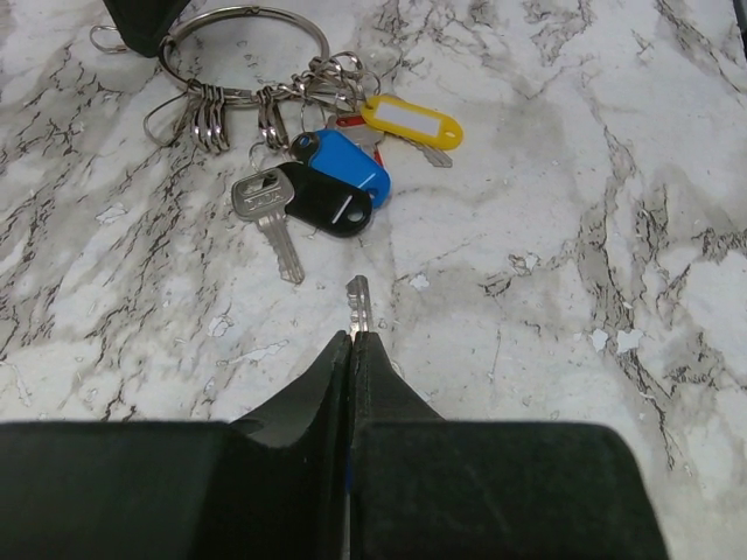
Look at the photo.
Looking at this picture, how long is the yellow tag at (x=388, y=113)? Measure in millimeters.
48 millimeters
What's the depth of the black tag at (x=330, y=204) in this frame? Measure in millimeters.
177 millimeters
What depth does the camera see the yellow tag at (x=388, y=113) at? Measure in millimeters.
208 millimeters
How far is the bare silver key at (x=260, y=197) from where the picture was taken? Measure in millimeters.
185 millimeters
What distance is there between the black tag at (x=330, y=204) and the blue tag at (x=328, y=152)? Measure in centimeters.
2.7 centimeters
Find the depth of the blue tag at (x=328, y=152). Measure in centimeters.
19.0 centimeters
